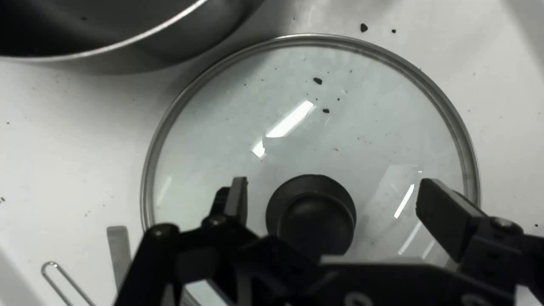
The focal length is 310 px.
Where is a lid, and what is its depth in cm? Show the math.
Pixel: (312, 105)
Opposite edges: (162, 119), (477, 169)
Size in the image = √((477 - 162)² + (169 - 119)²) = 319 px
Real size ≈ 24.3 cm
Depth = focal length × real size / size in the image = 310 × 24.3 / 319 = 23.6 cm
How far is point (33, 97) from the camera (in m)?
0.241
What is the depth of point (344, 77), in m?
0.235
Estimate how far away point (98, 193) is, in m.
0.250
